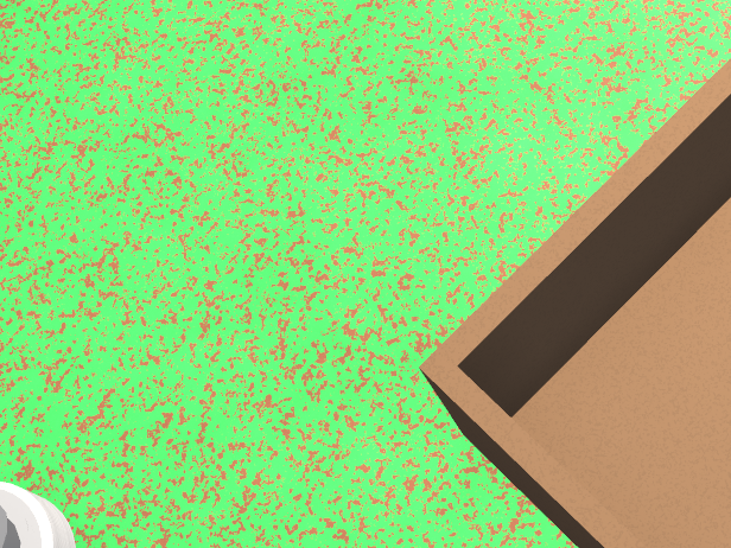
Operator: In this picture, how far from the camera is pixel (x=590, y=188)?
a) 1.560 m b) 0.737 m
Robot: b
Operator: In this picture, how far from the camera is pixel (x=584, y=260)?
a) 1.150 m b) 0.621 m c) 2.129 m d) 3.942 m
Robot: b
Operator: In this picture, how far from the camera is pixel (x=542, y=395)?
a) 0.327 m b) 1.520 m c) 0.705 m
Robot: c
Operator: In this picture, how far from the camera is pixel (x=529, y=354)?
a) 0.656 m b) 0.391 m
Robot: a
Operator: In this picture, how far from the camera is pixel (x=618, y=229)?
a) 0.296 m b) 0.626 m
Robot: b
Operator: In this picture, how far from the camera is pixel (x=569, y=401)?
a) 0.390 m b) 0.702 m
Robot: b
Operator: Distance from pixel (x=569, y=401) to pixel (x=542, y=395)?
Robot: 0.013 m
